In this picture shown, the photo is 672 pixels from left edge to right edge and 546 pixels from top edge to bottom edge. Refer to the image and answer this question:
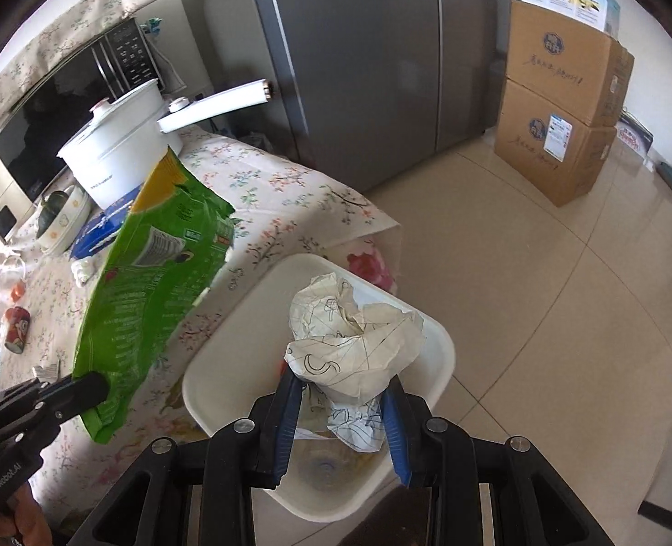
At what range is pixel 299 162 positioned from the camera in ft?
2.001

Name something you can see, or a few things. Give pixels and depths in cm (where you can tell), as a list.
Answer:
- red can (17,329)
- grey fridge (376,71): 47.1 cm
- bin (220,373): 30.1 cm

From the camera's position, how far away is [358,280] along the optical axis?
0.296m

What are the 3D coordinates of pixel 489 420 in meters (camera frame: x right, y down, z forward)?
(0.283, 0.262, 0.406)

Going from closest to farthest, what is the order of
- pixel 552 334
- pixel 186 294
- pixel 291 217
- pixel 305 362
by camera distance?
pixel 305 362, pixel 186 294, pixel 291 217, pixel 552 334

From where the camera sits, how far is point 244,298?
291 mm

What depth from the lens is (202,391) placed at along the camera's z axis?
26.9 cm

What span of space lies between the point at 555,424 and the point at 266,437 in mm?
589

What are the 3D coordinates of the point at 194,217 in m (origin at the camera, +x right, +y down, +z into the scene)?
(-0.090, -0.037, 0.161)

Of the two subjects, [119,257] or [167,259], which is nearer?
[119,257]

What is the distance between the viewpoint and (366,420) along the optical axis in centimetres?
11.1

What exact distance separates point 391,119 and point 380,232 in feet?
1.228

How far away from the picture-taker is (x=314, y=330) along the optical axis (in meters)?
0.143

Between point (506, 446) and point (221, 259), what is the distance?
20.8cm

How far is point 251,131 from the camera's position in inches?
28.49

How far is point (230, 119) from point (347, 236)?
30.82 inches

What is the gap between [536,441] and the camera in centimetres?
35.8

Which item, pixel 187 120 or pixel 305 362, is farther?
pixel 187 120
